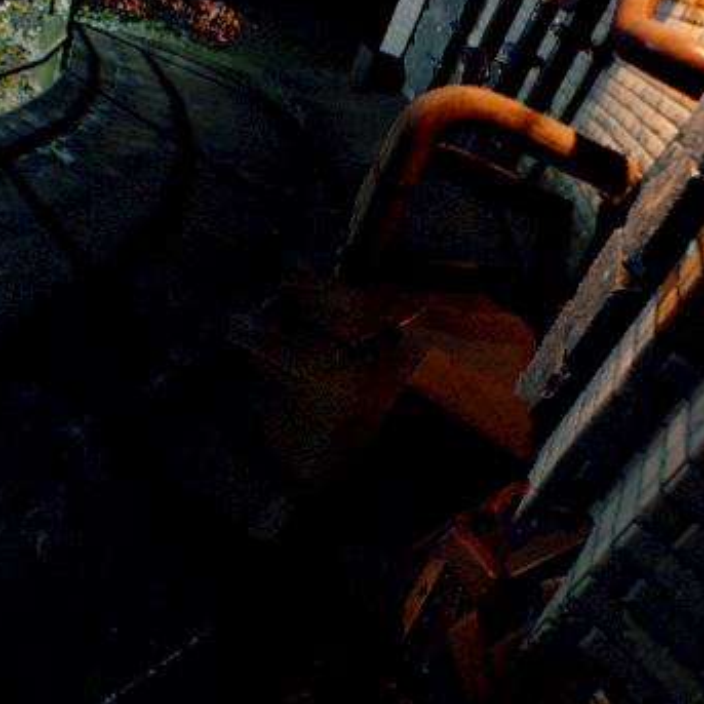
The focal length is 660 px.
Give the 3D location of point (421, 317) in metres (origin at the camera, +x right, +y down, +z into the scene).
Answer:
(0.41, -0.21, 3.70)

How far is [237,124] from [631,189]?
3.54 m

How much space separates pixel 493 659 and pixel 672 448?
2.38 ft

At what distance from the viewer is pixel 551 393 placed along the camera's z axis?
7.40ft

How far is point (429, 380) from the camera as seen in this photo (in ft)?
7.40

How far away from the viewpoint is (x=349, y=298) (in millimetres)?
3728

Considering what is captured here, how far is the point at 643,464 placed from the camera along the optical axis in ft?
5.16

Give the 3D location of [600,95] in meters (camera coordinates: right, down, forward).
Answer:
(1.72, -1.77, 4.27)

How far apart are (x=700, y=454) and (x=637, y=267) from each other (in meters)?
0.89

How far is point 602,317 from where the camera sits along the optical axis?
2065 millimetres

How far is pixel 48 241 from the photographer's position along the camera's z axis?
10.9 ft

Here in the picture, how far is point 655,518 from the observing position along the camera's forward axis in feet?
4.49

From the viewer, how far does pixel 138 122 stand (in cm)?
485

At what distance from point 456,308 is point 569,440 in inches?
81.8

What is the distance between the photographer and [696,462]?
1.28 meters

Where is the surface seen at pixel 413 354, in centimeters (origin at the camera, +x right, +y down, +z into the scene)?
(33, 0, 333)
